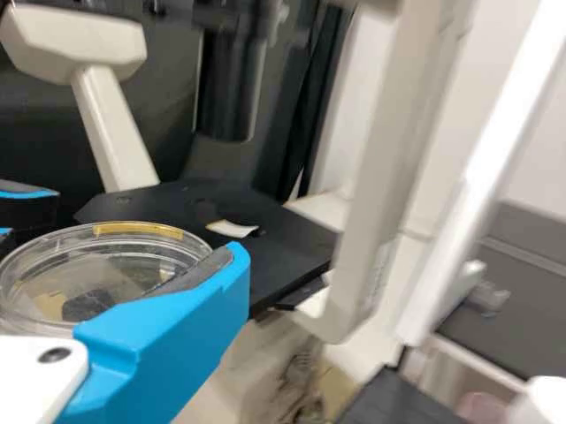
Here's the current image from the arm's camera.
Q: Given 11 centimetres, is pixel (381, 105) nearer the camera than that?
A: no
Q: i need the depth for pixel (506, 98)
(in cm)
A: Roughly 21.8 centimetres.
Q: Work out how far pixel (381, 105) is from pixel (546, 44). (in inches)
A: Approximately 3.9 inches.
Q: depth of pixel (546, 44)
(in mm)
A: Maybe 203 millimetres.
